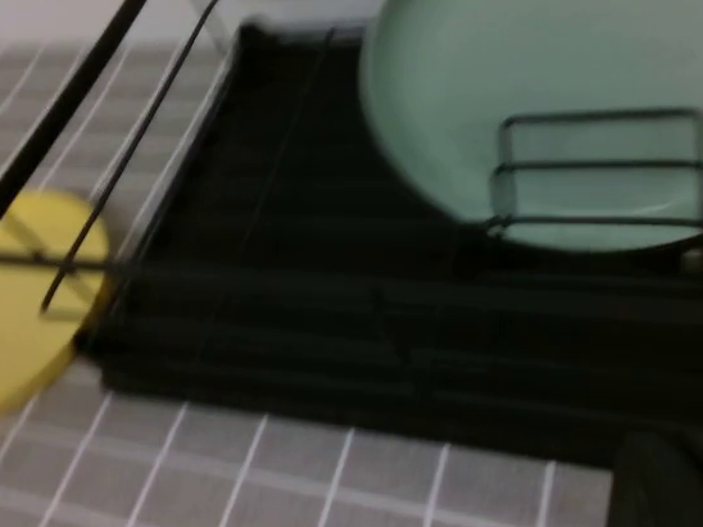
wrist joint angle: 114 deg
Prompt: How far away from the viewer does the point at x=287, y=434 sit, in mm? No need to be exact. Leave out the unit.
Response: 387

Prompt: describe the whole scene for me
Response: A black wire rack with a dark tray-like base sits on a grey surface with a white grid pattern, and a pale green plate is in it at the upper right. A round yellow object is partly visible at the left edge. The image is dim and a bit blurry.

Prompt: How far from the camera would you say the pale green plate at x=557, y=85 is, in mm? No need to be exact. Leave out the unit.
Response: 339

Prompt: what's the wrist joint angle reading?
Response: 114 deg

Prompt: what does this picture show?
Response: A blurry close view of a black dish rack holding a pale green plate, with a yellow round item beside it on a grey checked surface.

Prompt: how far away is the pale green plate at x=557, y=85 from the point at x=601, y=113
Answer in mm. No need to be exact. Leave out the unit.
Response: 23

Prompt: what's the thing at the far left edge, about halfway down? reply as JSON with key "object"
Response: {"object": "round yellow disc-like item, partly cut off by the frame"}

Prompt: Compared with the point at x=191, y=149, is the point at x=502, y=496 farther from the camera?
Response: no

